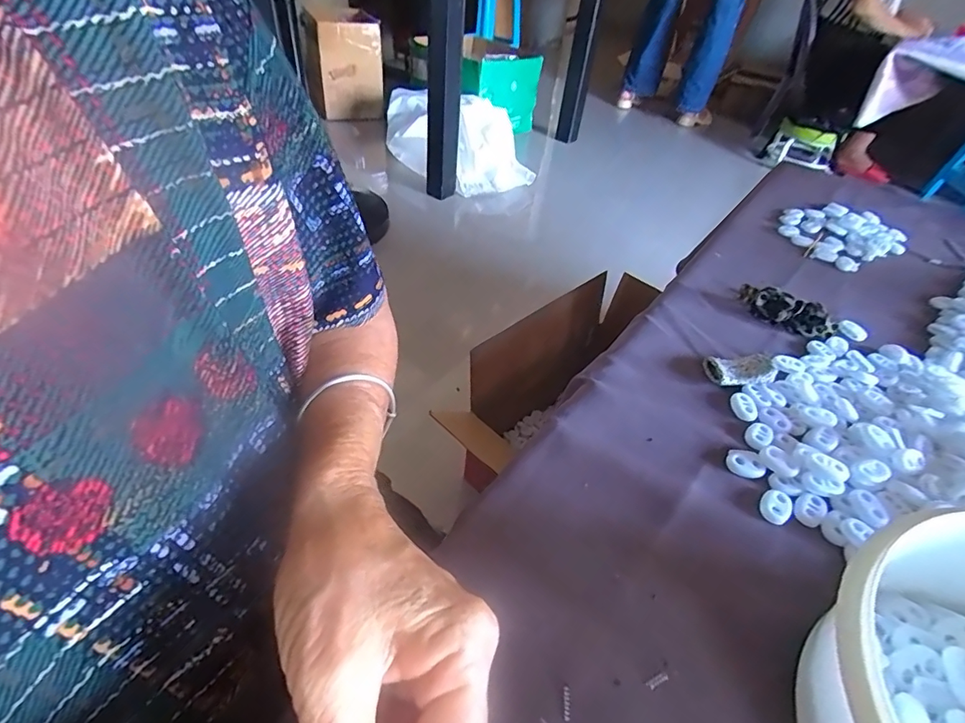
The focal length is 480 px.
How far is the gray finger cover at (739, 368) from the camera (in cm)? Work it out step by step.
Endpoints: (704, 372), (775, 368)
Physical span ~ 5.2 cm
Apparent span = sqrt((775 - 704)**2 + (372 - 368)**2) = 71 px
Distance from the camera = focal length * physical span / apparent span = 480 * 5.2 / 71 = 35.2 cm
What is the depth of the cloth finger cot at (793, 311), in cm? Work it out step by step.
Endpoints: (738, 291), (836, 330)
Physical span ~ 9.0 cm
Apparent span = sqrt((836 - 738)**2 + (330 - 291)**2) = 105 px
Distance from the camera = focal length * physical span / apparent span = 480 * 9.0 / 105 = 41.1 cm
